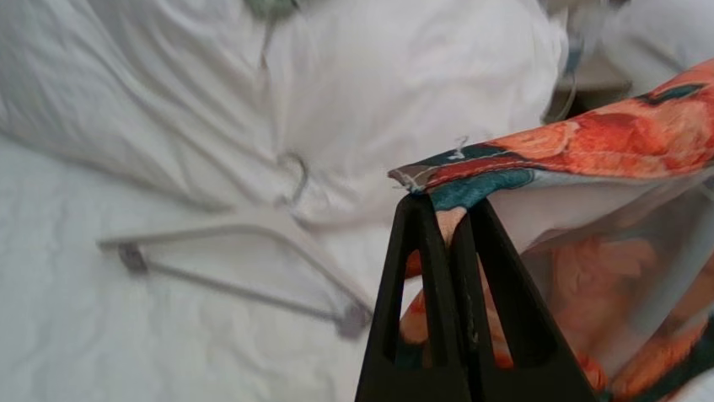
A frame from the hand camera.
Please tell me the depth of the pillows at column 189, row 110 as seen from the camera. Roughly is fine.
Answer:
about 0.87m
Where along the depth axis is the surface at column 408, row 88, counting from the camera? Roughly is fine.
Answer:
about 0.87m
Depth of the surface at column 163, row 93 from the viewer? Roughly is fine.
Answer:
about 0.87m
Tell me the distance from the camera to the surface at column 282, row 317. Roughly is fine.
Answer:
about 0.77m
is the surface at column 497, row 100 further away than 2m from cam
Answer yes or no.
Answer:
no
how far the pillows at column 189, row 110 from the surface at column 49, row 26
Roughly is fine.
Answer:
about 0.28m
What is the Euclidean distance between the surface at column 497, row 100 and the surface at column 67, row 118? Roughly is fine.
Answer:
about 0.73m
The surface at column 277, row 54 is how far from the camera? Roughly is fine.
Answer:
about 0.83m
